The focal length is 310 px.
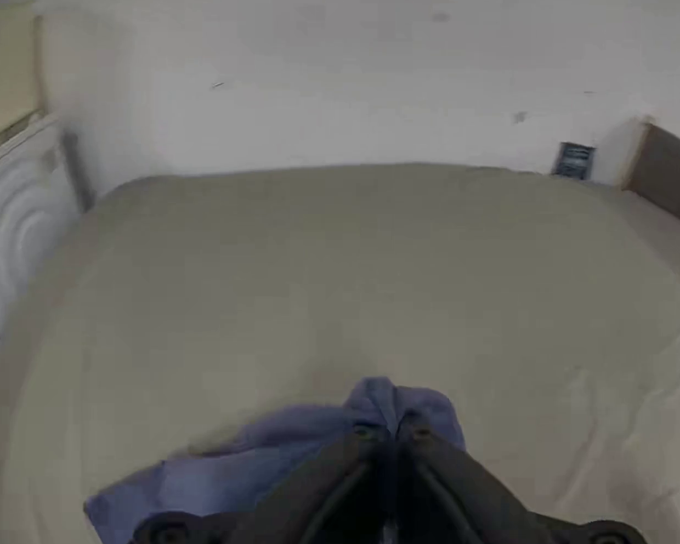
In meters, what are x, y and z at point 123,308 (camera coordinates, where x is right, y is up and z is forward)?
(-0.391, -0.059, 0.477)

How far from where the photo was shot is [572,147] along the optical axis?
0.894 meters

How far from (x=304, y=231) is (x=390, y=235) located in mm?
172

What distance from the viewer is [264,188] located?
32.02 inches

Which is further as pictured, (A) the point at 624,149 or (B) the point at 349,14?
(A) the point at 624,149

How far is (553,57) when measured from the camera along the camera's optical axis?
695mm

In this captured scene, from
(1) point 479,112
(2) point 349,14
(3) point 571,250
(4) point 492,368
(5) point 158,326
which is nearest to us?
(4) point 492,368

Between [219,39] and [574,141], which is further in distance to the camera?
[574,141]

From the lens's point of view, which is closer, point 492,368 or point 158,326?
point 492,368

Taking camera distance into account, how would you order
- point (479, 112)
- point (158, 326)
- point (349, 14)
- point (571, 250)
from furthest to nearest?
point (479, 112) → point (349, 14) → point (571, 250) → point (158, 326)

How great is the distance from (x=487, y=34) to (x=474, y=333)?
35.04 inches

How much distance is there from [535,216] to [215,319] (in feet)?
2.434

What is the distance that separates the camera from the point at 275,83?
811 mm

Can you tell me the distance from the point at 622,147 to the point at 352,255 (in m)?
1.272

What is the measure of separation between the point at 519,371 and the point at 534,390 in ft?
0.112

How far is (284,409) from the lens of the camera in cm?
33.5

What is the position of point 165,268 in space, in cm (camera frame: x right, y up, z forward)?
(-34.1, 1.0, 55.4)

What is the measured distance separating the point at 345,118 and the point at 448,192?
15.47 inches

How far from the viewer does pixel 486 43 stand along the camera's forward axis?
706 millimetres

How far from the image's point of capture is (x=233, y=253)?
1.900 ft

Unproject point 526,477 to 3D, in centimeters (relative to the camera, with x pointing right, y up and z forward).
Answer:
(19.7, -23.0, 25.0)

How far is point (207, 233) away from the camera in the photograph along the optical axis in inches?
25.42

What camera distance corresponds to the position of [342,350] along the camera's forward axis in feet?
1.317
